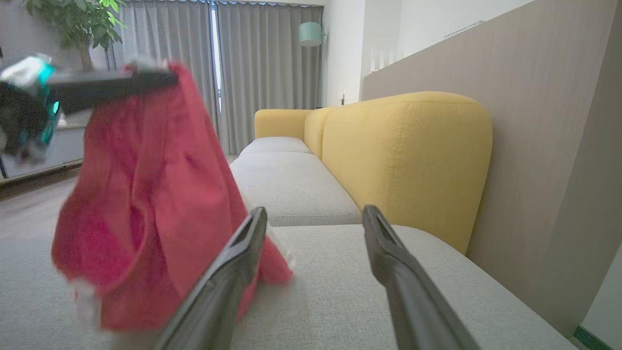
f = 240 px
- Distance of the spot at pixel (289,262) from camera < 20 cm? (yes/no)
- no
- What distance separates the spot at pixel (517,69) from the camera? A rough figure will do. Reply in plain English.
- It's about 58 cm away.
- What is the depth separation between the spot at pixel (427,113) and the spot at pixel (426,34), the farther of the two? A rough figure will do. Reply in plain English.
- Around 79 cm deeper.
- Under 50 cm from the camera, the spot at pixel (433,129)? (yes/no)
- no
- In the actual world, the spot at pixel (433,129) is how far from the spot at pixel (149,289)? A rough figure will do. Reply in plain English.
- 65 cm or so.
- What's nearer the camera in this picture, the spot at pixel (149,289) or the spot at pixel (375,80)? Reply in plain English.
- The spot at pixel (149,289) is closest.
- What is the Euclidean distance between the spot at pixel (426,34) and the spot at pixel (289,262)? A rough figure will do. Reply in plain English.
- I'd say 163 cm.
